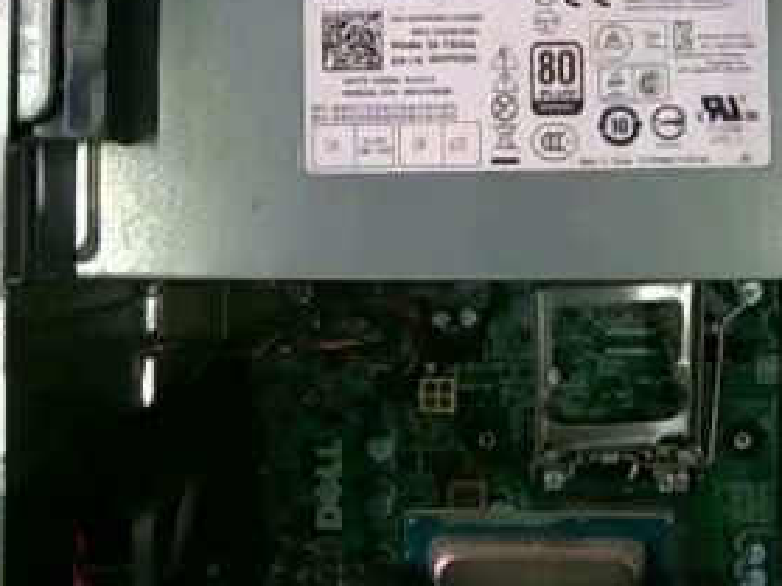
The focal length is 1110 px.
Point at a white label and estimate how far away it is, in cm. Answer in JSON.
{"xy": [497, 46], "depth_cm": 18.6}
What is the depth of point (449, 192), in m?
0.186
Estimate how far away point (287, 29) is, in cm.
18.6
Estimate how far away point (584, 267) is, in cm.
18.6
